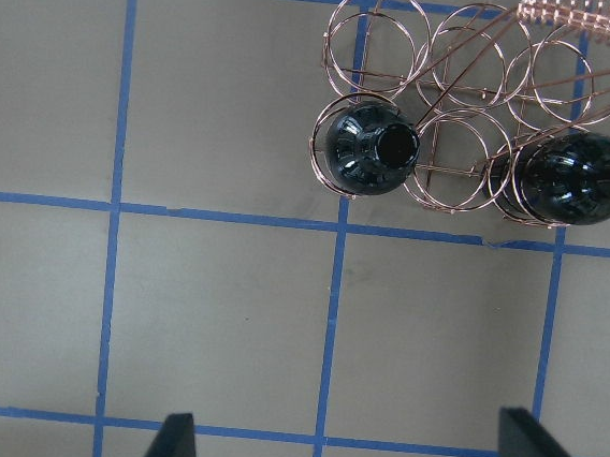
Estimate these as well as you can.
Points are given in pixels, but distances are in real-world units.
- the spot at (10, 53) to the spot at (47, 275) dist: 23.8 cm
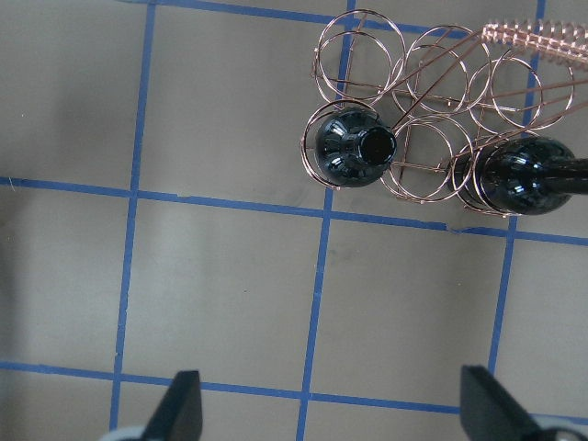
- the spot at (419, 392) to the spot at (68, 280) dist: 47.6 cm
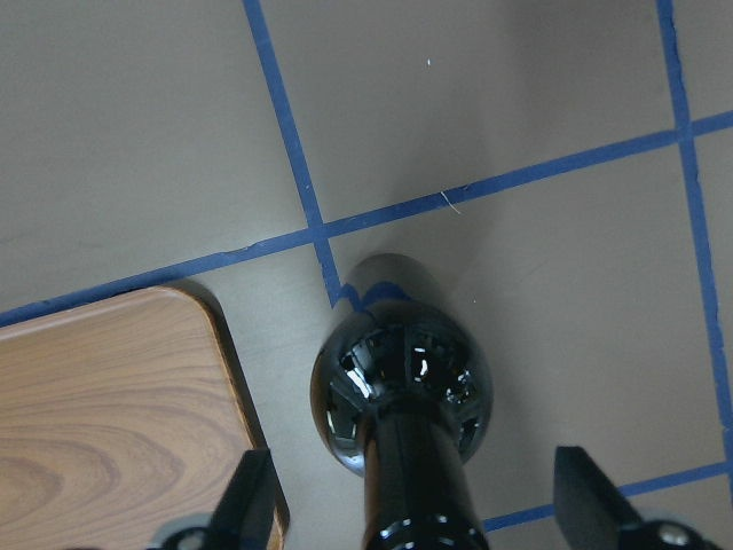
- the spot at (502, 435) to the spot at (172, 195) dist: 27.9 cm
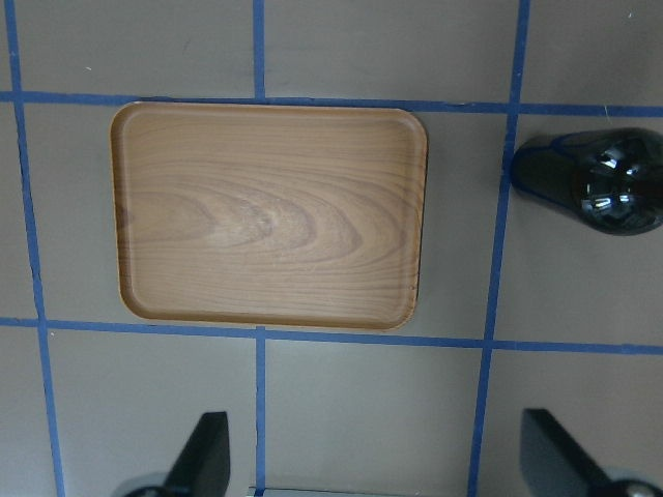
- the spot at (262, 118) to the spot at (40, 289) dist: 30.5 cm
